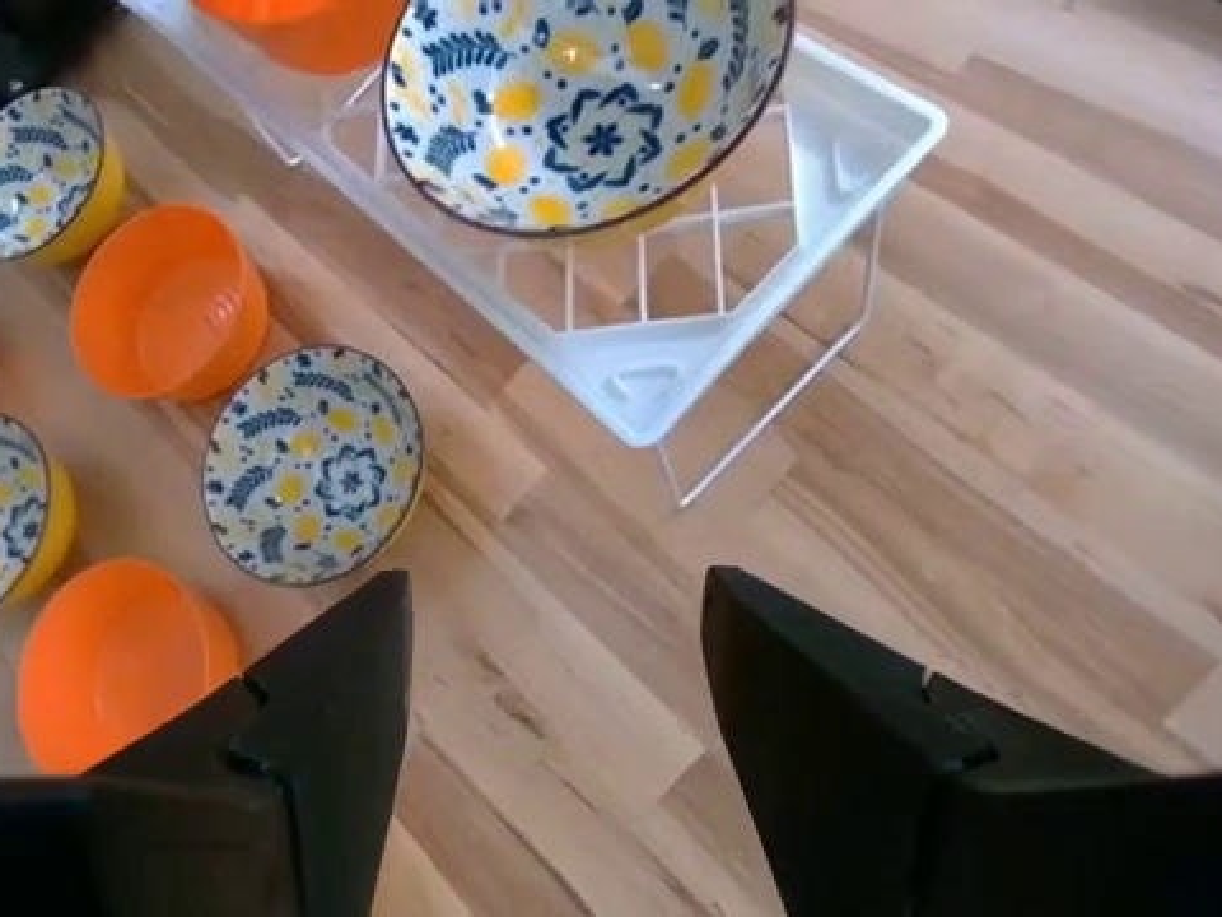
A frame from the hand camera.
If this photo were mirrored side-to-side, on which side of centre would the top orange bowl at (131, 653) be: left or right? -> right
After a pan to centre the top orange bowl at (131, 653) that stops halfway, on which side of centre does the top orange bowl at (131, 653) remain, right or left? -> left
